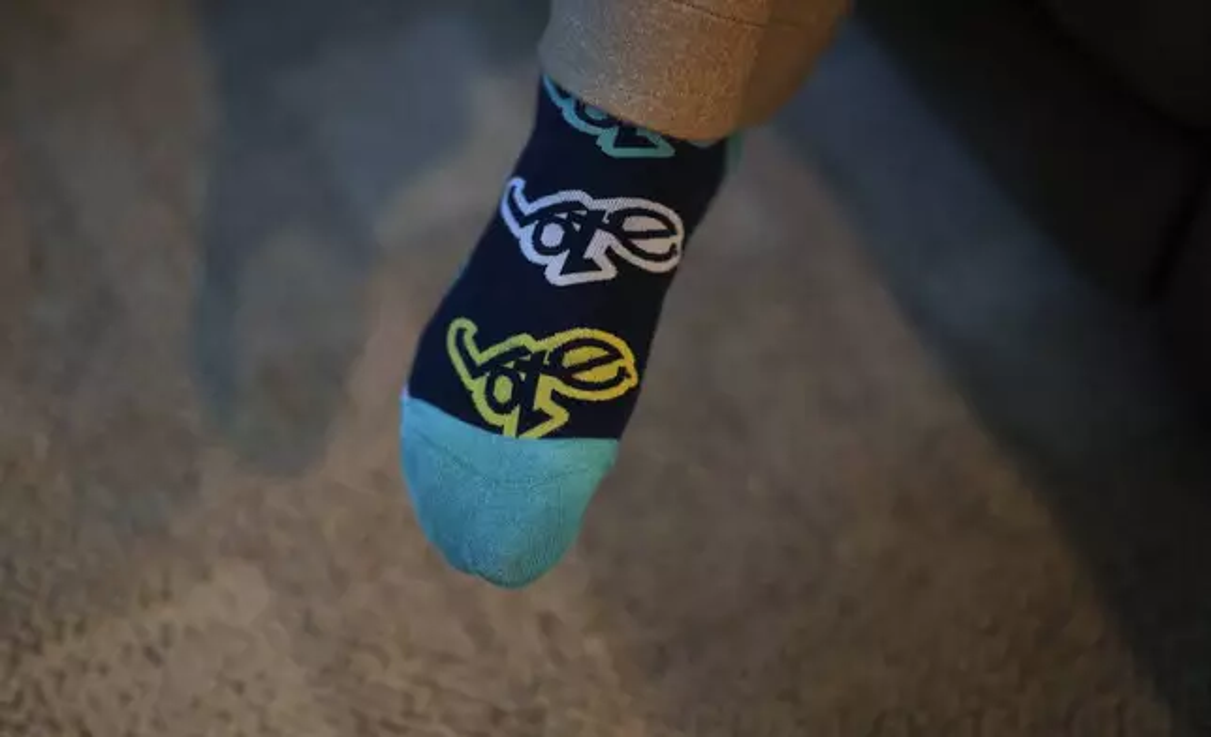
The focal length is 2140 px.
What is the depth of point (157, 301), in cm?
105.3
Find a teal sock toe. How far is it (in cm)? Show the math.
Location: (497, 493)
Edge pixels: (403, 457), (580, 523)
Apparent span = sqrt((580 - 403)^2 + (523 - 457)^2) = 189 px
True span ≈ 7.6 cm
Distance from the camera = focal length * true span / apparent span = 2140 * 7.6 / 189 = 86.1 cm
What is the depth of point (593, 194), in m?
0.887
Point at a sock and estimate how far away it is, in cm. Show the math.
Location: (548, 339)
Edge pixels: (461, 568), (627, 125)
Apparent span = sqrt((627 - 461)^2 + (568 - 125)^2) = 473 px
True span ≈ 19.4 cm
Distance from the camera = focal length * true span / apparent span = 2140 * 19.4 / 473 = 87.8 cm
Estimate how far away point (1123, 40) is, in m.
0.900
